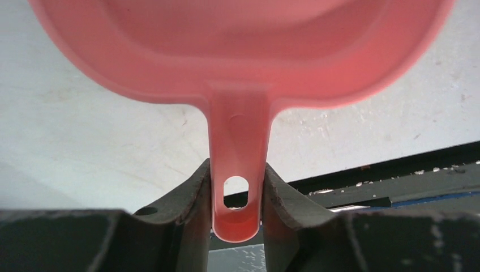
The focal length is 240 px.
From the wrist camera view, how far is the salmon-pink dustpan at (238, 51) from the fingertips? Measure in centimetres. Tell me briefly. From the fingertips, the distance to the salmon-pink dustpan at (238, 51) comes to 6.7 centimetres.
